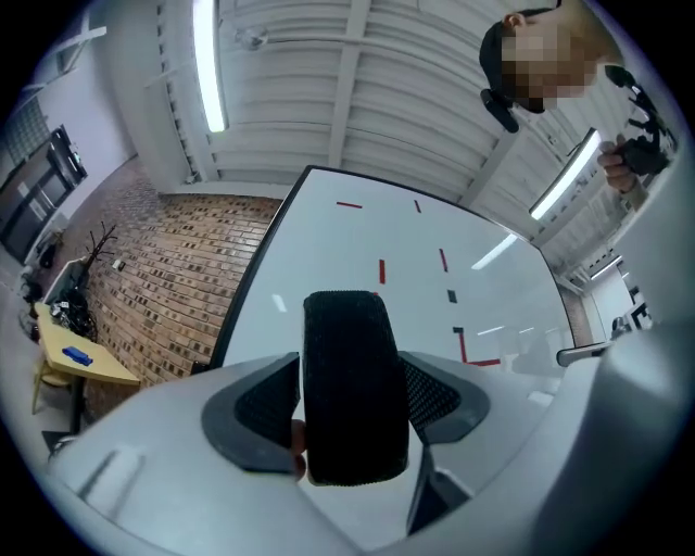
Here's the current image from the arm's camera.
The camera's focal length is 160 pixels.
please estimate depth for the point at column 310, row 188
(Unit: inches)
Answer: 15.7 inches
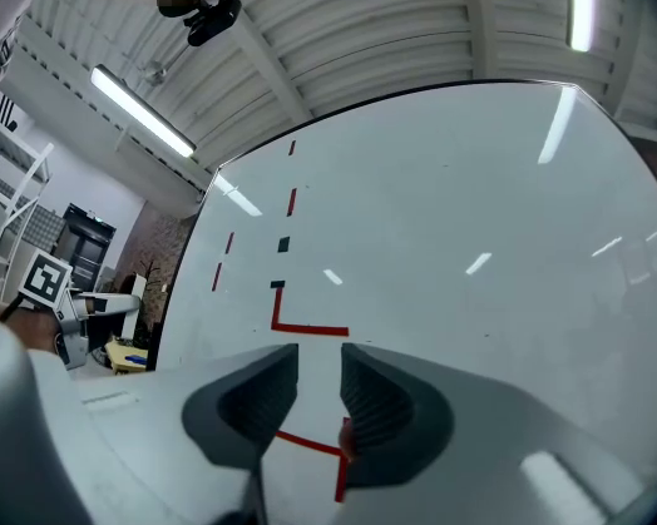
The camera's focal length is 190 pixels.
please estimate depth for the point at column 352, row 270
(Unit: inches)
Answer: 9.7 inches
